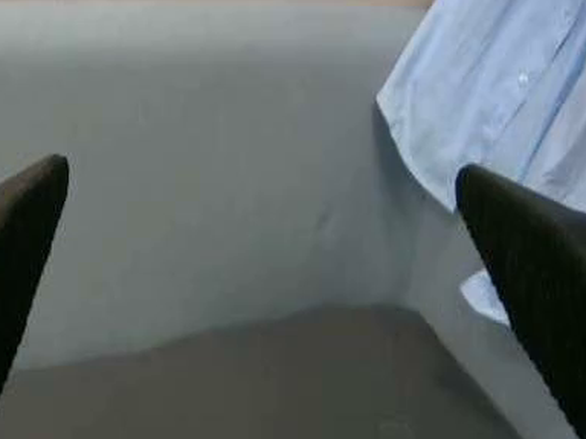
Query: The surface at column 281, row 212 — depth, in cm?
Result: From the lens, the surface at column 281, row 212 is about 78.9 centimetres away.
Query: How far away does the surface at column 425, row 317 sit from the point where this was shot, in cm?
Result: The distance between the lens and the surface at column 425, row 317 is 91.2 centimetres.
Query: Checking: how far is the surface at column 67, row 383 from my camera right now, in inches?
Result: The camera is separated from the surface at column 67, row 383 by 26.5 inches.
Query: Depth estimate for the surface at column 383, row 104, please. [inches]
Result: The range from the camera to the surface at column 383, row 104 is 31.6 inches.
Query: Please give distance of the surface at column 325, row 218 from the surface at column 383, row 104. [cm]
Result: The distance of the surface at column 325, row 218 from the surface at column 383, row 104 is about 16.3 centimetres.
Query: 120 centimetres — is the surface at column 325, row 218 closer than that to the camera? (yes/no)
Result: yes
